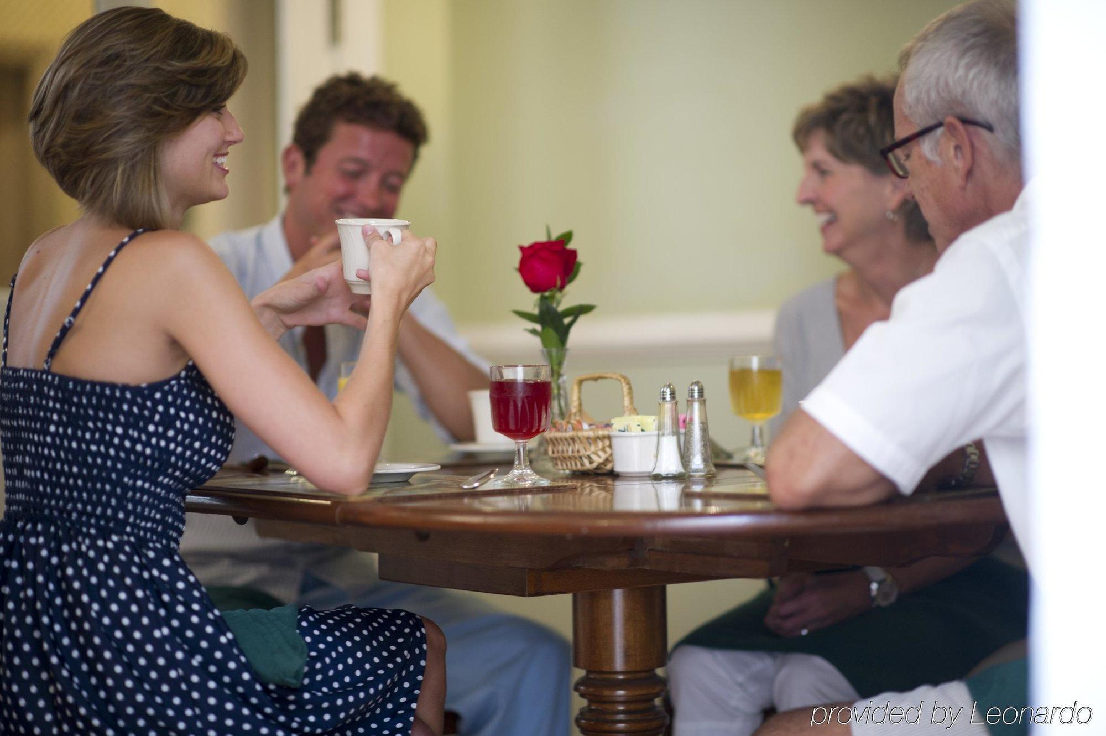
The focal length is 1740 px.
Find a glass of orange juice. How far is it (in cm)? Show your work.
Location: (755, 397)
Opposite edges: (753, 461), (756, 355)
Size in the image = √((756 - 753)² + (461 - 355)²) = 106 px
Physical size ≈ 14.3 cm
Depth = focal length · physical size / size in the image = 1740 · 14.3 / 106 = 234.7 cm
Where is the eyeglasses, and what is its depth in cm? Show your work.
Location: (913, 136)
Opposite edges: (885, 160), (989, 123)
Size in the image = √((989 - 885)² + (160 - 123)²) = 110 px
Physical size ≈ 12.7 cm
Depth = focal length · physical size / size in the image = 1740 · 12.7 / 110 = 200.9 cm
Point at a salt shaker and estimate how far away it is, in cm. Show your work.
Location: (668, 438)
Opposite edges: (667, 383), (668, 479)
Size in the image = √((668 - 667)² + (479 - 383)²) = 96 px
Physical size ≈ 11.1 cm
Depth = focal length · physical size / size in the image = 1740 · 11.1 / 96 = 201.2 cm
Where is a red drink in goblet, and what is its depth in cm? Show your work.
Location: (521, 414)
Opposite edges: (520, 365), (521, 485)
Size in the image = √((521 - 520)² + (485 - 365)²) = 120 px
Physical size ≈ 13.6 cm
Depth = focal length · physical size / size in the image = 1740 · 13.6 / 120 = 197.2 cm
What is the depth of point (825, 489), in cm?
165.1
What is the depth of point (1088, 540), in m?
1.718
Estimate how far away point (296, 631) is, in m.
1.828
